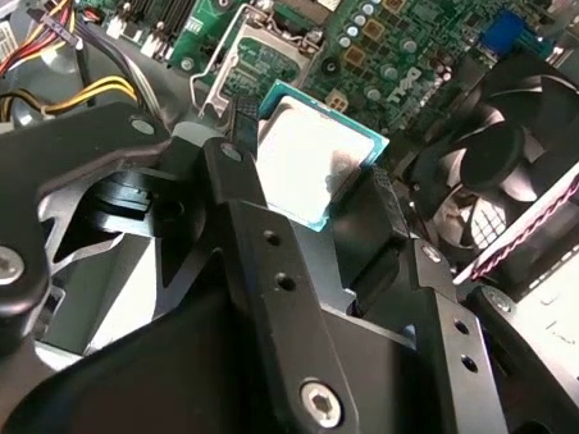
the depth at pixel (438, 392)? About 8.1 cm.
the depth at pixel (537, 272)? About 21.0 cm.
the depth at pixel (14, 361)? About 6.5 cm.
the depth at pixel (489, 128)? About 24.3 cm.
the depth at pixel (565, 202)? About 19.7 cm.
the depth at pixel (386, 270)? About 12.8 cm.
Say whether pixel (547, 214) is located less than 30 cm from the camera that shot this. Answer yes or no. Yes
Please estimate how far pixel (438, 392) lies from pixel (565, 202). approx 14.6 cm
